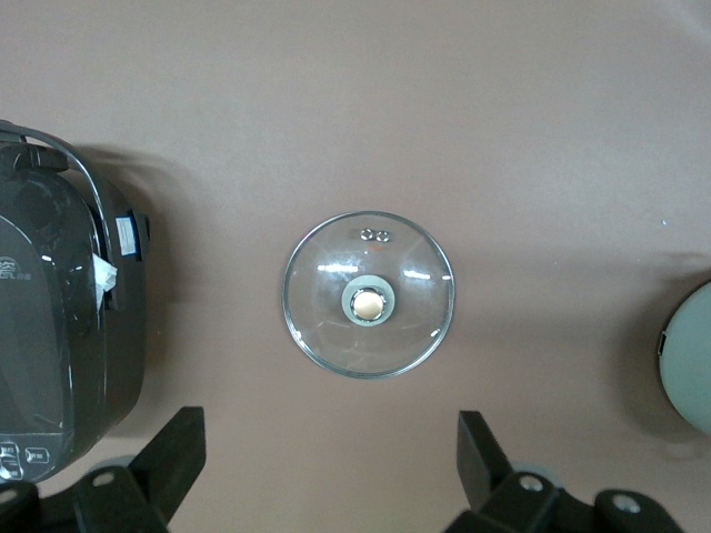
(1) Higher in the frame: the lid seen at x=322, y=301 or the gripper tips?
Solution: The lid seen at x=322, y=301.
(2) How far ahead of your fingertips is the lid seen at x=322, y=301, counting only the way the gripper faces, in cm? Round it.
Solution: 44 centimeters.
